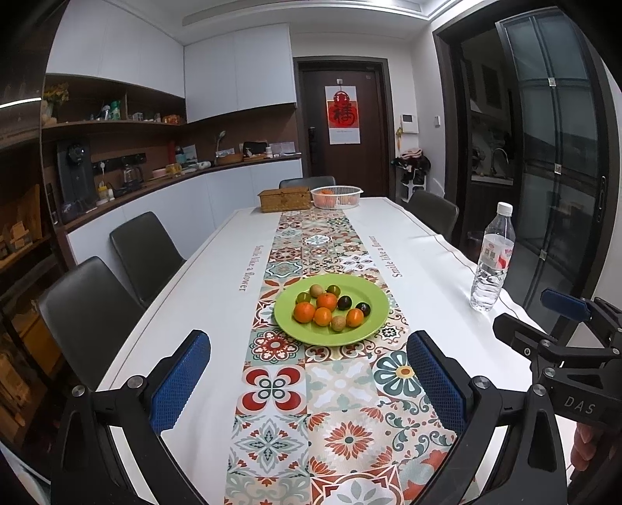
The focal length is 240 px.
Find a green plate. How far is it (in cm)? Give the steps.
Position in the image: (357, 288)
Endpoints: (274, 310), (388, 310)
Size in the image = 388 - 274 = 114 px
Physical size ≈ 21.4 cm
Depth = focal length · physical size / size in the image = 240 · 21.4 / 114 = 45.1 cm
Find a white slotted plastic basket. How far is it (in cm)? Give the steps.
Position in the image: (344, 197)
Endpoints: (312, 198), (359, 196)
Size in the image = √((359 - 312)² + (198 - 196)²) = 47 px
Physical size ≈ 23.0 cm
Depth = focal length · physical size / size in the image = 240 · 23.0 / 47 = 117.4 cm
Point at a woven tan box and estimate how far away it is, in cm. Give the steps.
Position in the image: (288, 199)
Endpoints: (261, 201), (310, 197)
Size in the image = √((310 - 261)² + (201 - 197)²) = 49 px
Physical size ≈ 24.7 cm
Depth = focal length · physical size / size in the image = 240 · 24.7 / 49 = 121.0 cm
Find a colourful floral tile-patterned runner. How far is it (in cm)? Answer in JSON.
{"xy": [344, 425], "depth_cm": 25.0}
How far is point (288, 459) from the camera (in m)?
0.21
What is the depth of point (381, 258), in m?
0.64
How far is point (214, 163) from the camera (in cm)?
211.0
